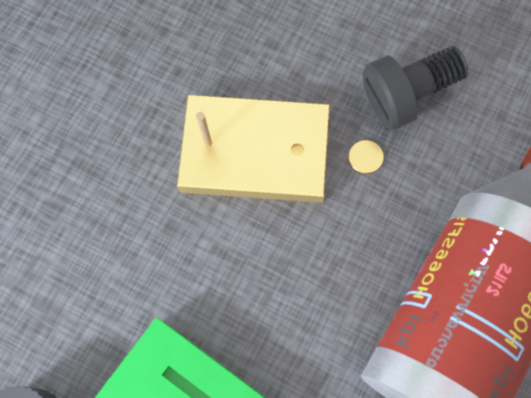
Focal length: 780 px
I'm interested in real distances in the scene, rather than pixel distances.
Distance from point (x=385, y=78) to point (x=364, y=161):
4.9 cm
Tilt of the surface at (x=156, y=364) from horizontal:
0°
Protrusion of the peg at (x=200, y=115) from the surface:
3.8 cm
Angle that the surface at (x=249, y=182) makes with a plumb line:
90°
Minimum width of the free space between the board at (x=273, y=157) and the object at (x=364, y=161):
1.2 cm
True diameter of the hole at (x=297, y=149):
0.7 cm
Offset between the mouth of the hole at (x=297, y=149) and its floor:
0.4 cm
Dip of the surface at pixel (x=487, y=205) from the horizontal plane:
42°
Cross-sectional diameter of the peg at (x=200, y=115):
0.4 cm
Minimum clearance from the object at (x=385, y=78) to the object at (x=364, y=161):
1.1 cm
